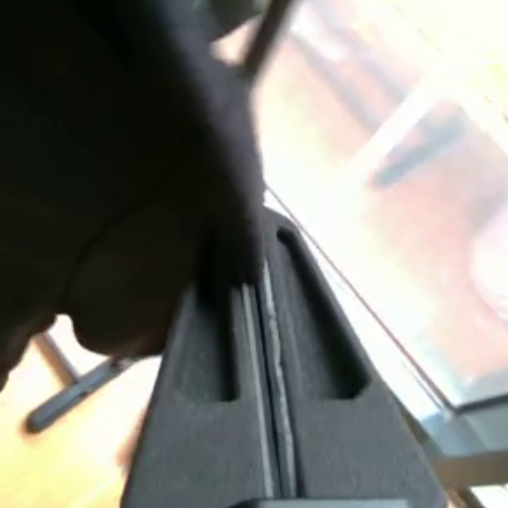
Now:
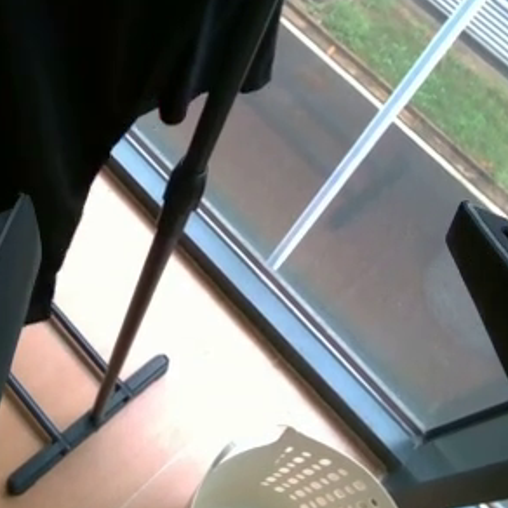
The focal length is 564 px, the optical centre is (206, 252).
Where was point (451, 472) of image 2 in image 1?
[481, 449]
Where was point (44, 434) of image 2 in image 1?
[66, 375]
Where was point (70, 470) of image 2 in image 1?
[87, 412]
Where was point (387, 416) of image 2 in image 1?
[418, 388]
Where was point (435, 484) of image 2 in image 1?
[461, 460]
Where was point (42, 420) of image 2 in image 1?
[65, 362]
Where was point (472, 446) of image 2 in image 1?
[506, 423]
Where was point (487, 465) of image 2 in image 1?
out of view
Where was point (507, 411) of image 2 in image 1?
out of view
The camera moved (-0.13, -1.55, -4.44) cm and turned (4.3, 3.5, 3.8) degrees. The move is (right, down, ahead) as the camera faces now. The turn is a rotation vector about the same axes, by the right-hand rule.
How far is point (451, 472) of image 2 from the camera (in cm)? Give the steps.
Match in image 1: (481, 449)
Lens distortion: small
With the camera's turn undone = (481, 449) rotated by (-4.3, -3.5, -3.8) degrees = (460, 474)
Disparity in x = 460 - 451 = 9 px, too small to triangulate
Depth by eye ≈ 101.4 cm
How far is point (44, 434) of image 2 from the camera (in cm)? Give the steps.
Match in image 1: (66, 375)
Lens distortion: small
With the camera's turn undone = (66, 375) rotated by (-4.3, -3.5, -3.8) degrees = (36, 433)
Disparity in x = 36 - 44 = -8 px, too small to triangulate
Depth by eye ≈ 110.7 cm
